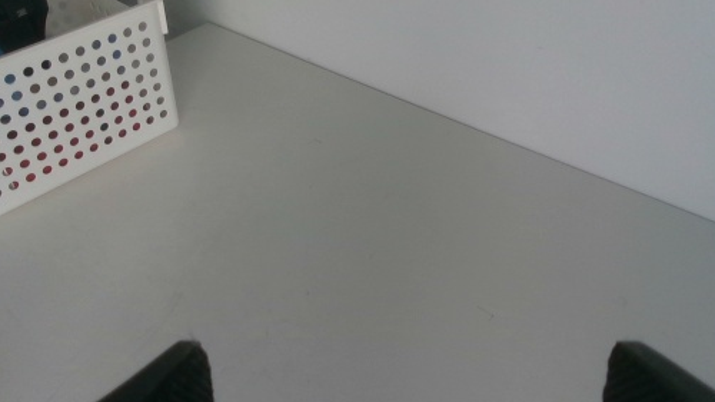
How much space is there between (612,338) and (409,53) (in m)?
0.356

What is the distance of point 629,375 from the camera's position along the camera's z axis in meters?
0.104

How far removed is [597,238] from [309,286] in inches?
10.00

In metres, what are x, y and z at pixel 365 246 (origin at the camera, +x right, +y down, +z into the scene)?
(0.007, 0.040, 0.559)

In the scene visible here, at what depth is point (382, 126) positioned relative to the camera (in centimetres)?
69.6

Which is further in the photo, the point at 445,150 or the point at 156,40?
the point at 445,150

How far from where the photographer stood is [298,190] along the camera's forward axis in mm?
619

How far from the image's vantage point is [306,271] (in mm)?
540

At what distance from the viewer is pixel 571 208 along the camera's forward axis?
1.940 feet

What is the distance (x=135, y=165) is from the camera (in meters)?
0.652

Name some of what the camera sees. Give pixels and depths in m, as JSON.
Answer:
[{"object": "dustbin", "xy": [49, 113], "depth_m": 0.565}]

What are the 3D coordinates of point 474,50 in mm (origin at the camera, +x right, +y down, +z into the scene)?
(114, -146, 630)

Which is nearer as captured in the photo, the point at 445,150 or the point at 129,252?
the point at 129,252

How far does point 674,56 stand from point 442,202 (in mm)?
227

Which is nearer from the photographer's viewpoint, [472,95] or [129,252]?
[129,252]

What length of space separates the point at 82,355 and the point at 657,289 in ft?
1.464

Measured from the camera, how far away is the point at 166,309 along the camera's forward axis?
1.684 feet

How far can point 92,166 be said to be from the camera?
0.627 metres
